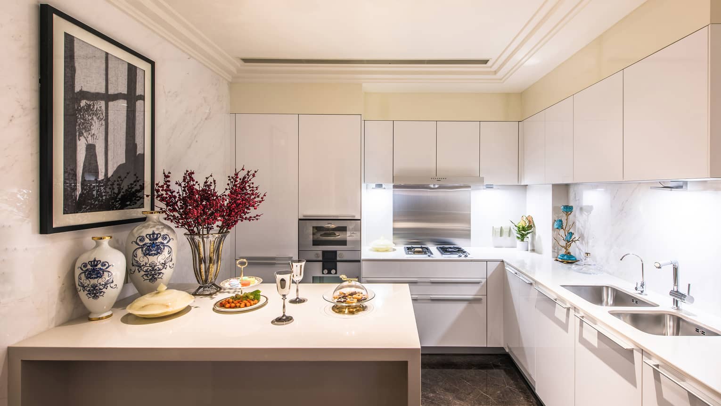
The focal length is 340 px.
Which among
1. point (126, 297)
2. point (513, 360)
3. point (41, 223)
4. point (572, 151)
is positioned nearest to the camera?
point (41, 223)

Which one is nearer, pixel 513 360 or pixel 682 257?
pixel 682 257

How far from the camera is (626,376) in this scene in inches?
60.0

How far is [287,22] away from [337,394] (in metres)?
2.22

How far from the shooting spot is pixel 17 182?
4.25 ft

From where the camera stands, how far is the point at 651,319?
1800 millimetres

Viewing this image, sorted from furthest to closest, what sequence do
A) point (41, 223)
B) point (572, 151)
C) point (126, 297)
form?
point (572, 151), point (126, 297), point (41, 223)

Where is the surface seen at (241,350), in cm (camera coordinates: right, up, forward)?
(-45, -55, 126)

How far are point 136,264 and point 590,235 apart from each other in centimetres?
317

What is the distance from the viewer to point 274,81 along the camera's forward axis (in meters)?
3.16

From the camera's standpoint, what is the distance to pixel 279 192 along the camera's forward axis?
10.4 feet

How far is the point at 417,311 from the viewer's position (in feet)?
10.3

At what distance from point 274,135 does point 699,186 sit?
3.02m

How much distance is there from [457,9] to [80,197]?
227cm

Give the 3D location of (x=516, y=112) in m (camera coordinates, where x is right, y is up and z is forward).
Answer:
(1.61, 0.94, 3.47)

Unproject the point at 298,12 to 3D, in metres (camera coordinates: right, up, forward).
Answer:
(-0.39, 1.20, 2.11)

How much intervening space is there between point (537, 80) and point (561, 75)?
431mm

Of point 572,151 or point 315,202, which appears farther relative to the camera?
point 315,202

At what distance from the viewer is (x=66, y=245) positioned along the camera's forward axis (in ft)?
4.89

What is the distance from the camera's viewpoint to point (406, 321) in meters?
1.51

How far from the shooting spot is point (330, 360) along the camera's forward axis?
1.27m

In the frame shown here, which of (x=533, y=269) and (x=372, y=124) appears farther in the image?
(x=372, y=124)

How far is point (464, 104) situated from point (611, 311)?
2.34m
